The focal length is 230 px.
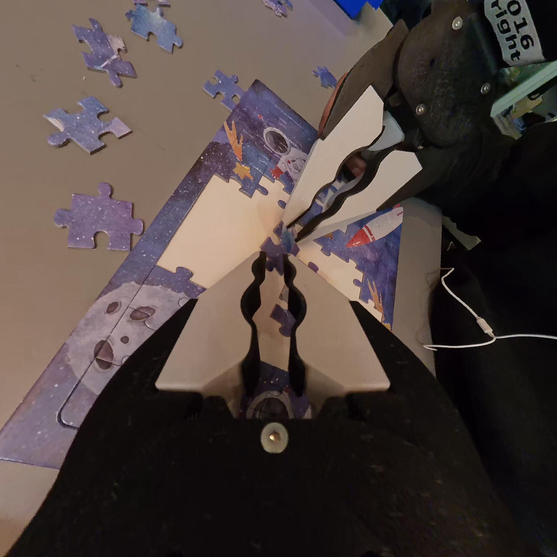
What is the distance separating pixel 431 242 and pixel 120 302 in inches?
13.45

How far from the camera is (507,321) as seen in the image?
21.3 centimetres

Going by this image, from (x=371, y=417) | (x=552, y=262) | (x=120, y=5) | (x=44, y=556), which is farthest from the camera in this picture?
(x=552, y=262)

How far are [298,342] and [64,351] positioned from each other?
0.363 ft

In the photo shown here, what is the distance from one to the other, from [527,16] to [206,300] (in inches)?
7.65

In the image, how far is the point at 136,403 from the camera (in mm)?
60

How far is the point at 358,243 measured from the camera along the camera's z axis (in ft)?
0.758

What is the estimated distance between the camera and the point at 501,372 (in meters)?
0.191

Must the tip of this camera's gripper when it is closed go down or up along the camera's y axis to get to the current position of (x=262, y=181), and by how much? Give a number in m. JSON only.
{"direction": "up", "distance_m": 0.065}

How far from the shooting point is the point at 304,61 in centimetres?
26.9

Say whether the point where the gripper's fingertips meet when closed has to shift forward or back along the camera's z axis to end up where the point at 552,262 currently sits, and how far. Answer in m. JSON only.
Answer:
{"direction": "forward", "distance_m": 0.056}

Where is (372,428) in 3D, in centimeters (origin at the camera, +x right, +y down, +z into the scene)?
(2.1, 3.4, 5.2)

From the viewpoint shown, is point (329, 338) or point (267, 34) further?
point (267, 34)

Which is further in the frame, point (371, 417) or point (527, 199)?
point (527, 199)

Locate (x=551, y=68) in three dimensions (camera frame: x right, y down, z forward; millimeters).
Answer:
(2724, -2098, 2336)

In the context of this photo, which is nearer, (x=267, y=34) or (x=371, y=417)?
(x=371, y=417)

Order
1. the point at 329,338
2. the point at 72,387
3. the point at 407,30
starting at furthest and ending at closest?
1. the point at 407,30
2. the point at 72,387
3. the point at 329,338

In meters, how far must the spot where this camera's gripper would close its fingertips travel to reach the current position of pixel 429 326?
0.208

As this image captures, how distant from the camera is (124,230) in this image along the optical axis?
133 mm

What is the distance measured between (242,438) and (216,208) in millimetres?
147

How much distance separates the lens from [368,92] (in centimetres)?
14.1

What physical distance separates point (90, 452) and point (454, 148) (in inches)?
9.12

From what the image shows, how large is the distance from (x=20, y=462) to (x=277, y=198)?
0.202m

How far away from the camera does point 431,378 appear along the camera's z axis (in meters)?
0.067

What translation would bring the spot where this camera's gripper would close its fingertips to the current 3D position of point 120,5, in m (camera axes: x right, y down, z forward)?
(-0.114, -0.184, 0.017)

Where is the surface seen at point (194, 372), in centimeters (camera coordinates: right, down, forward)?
(-2.4, 2.7, 6.8)

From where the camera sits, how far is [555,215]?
0.806 feet
